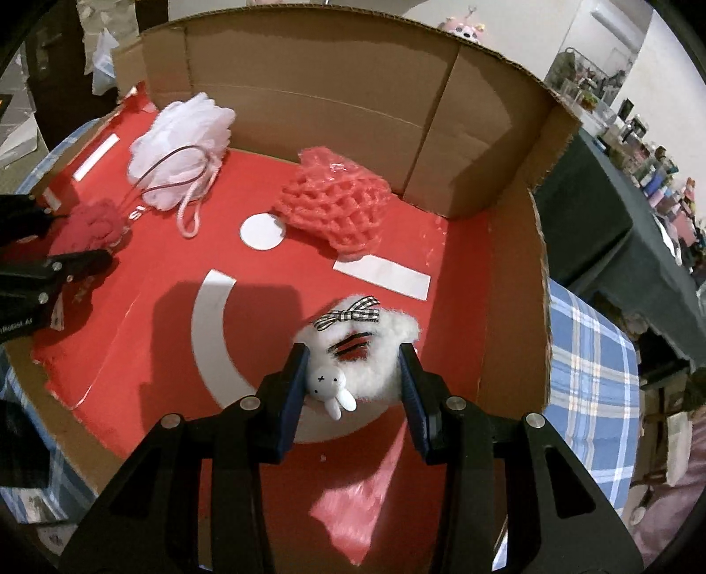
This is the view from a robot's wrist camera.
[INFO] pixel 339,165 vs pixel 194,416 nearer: pixel 194,416
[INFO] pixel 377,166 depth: 19.8cm
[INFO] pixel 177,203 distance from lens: 16.4cm
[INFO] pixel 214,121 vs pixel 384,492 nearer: pixel 384,492
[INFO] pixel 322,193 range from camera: 14.7cm
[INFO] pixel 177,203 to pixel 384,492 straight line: 22.9cm
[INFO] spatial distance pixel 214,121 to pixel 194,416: 18.2cm
